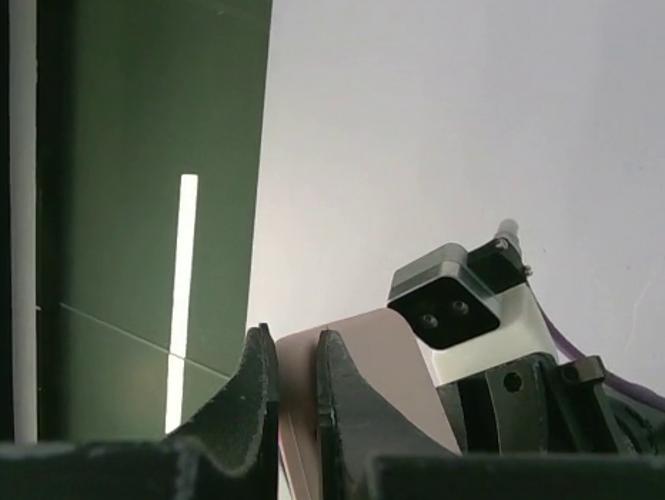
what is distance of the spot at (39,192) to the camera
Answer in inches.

71.5

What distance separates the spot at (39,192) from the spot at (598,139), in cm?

172.4

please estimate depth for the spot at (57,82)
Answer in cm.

167.5

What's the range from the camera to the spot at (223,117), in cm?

141.6

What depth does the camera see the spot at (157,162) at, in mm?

1543

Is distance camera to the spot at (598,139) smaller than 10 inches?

No

